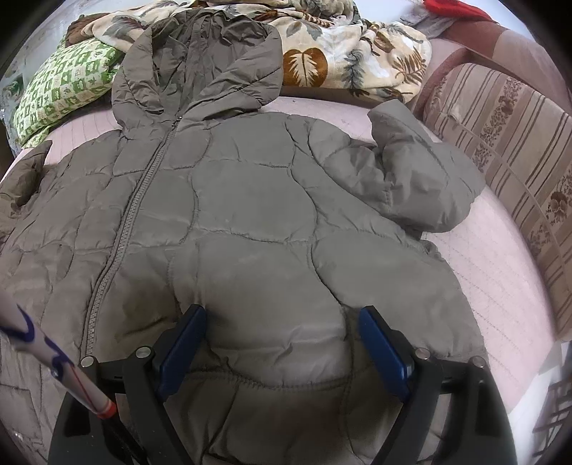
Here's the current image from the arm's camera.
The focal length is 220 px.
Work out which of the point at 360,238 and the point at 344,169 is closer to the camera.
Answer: the point at 360,238
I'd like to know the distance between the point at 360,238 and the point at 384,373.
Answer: 4.0 inches
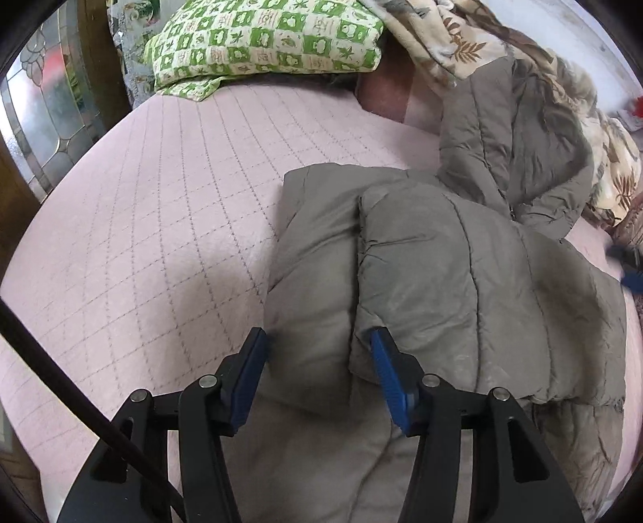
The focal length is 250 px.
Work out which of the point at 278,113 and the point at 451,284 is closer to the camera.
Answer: the point at 451,284
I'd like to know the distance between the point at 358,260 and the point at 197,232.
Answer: 6.1 inches
